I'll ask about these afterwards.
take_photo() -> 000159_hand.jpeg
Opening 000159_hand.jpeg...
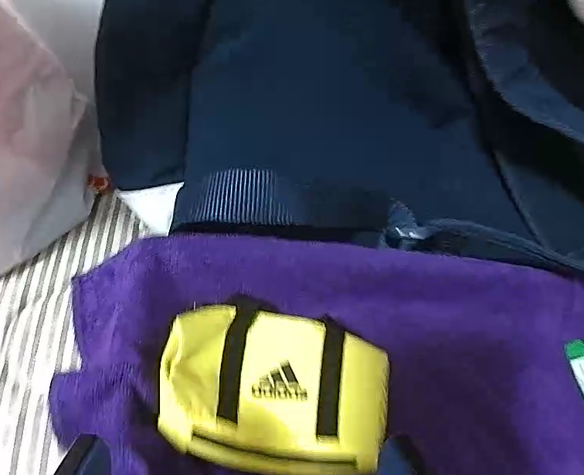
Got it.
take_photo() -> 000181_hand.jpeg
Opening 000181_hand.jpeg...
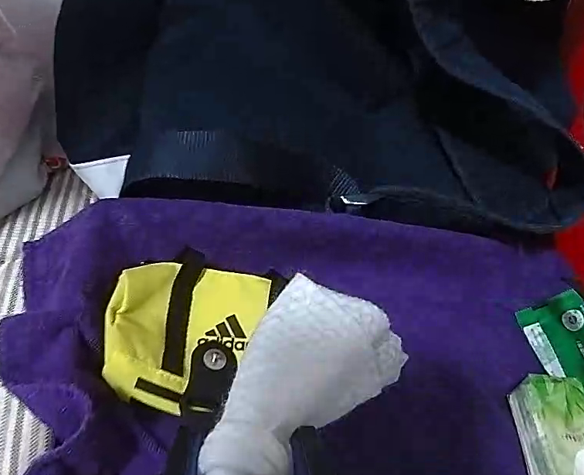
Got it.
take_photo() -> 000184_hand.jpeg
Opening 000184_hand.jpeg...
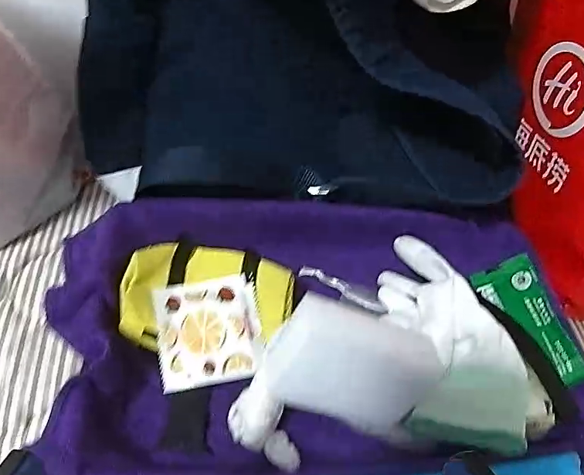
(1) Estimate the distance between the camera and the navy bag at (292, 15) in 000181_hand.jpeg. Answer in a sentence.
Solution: The z-distance from the camera to the navy bag at (292, 15) in 000181_hand.jpeg is 28.9 cm.
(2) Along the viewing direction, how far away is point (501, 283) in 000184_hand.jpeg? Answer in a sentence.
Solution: Point (501, 283) in 000184_hand.jpeg appears at a camera distance of 36.0 cm.
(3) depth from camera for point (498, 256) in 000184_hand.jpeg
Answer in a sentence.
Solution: The z-distance from the camera to point (498, 256) in 000184_hand.jpeg is 37.4 cm.
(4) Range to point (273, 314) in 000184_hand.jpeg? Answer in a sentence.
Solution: In camera coordinates, point (273, 314) in 000184_hand.jpeg has a depth of 28.6 cm.
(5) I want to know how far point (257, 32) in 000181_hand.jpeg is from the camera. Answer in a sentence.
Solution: The distance from the camera to point (257, 32) in 000181_hand.jpeg comes out to 29.4 cm.
